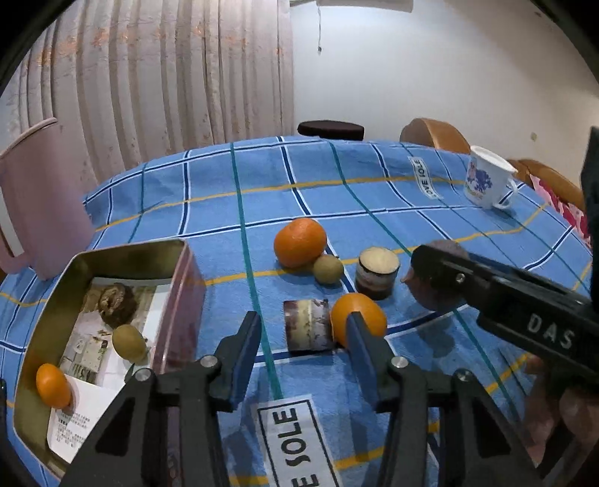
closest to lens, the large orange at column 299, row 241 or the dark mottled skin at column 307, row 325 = the dark mottled skin
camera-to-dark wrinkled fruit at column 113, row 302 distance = 5.6 inches
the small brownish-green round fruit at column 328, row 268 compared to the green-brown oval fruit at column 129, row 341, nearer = the green-brown oval fruit
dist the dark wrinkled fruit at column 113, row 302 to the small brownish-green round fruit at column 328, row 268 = 7.2 inches
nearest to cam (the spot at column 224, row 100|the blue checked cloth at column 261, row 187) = the blue checked cloth at column 261, row 187
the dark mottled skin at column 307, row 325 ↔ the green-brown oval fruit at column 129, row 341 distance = 4.7 inches
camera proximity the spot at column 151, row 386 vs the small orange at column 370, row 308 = the spot at column 151, row 386
